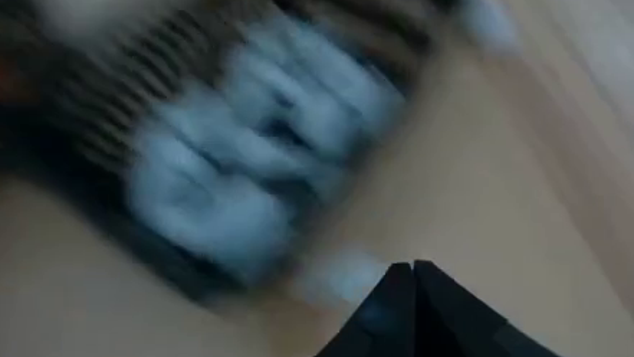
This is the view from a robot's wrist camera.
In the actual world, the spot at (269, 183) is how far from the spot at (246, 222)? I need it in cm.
2.1 cm

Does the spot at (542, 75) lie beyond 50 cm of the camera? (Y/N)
N

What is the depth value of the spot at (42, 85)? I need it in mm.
194 mm

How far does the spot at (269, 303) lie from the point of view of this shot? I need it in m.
0.184 m

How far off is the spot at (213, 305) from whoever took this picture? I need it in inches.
7.3 in

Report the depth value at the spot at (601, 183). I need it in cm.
19.8 cm

